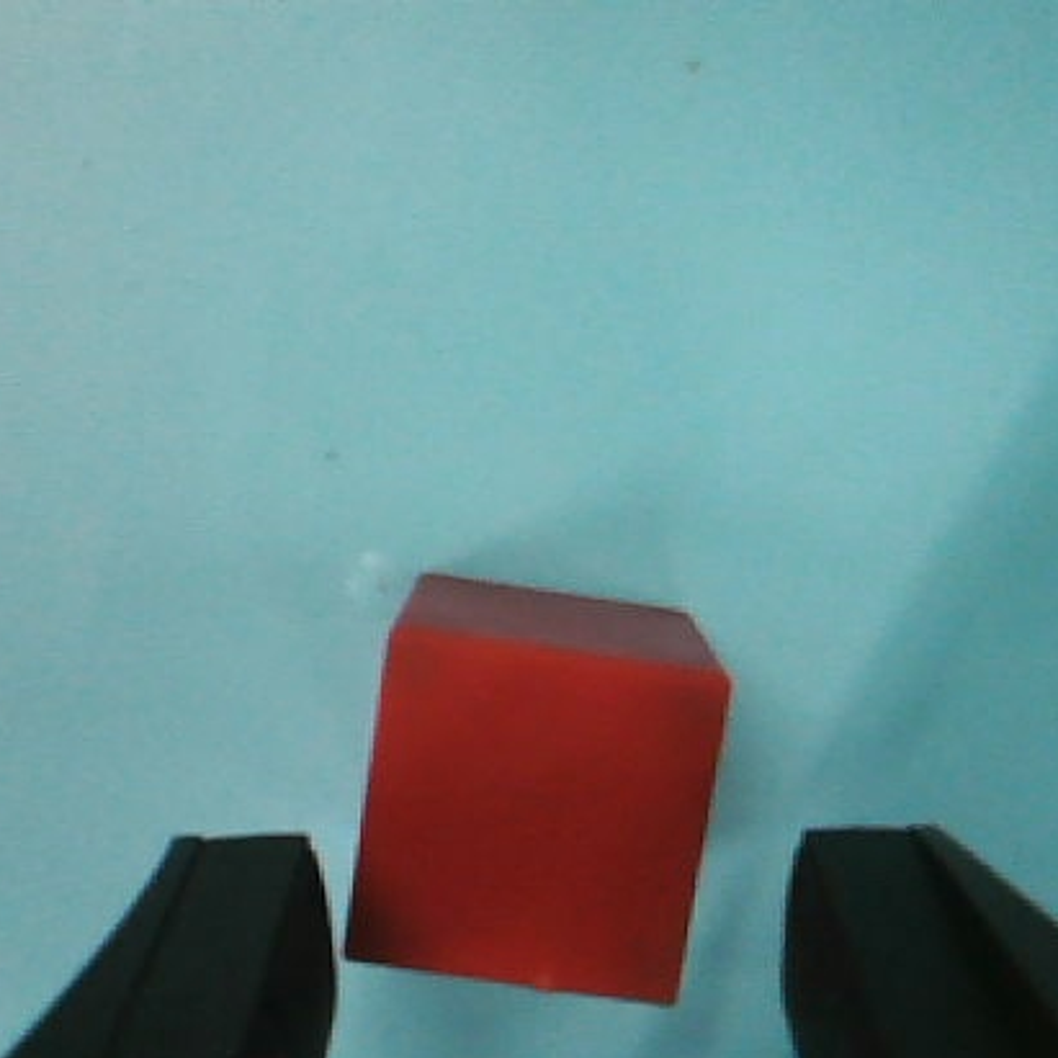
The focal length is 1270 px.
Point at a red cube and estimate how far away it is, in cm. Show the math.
Location: (536, 796)
Edges: (370, 763), (709, 814)
Apparent span = sqrt((709 - 370)^2 + (814 - 763)^2) = 343 px
Actual span: about 3.5 cm
Depth = focal length * actual span / apparent span = 1270 * 3.5 / 343 = 13.0 cm
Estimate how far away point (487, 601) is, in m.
0.150
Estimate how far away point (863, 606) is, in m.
0.166
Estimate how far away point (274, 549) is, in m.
0.165
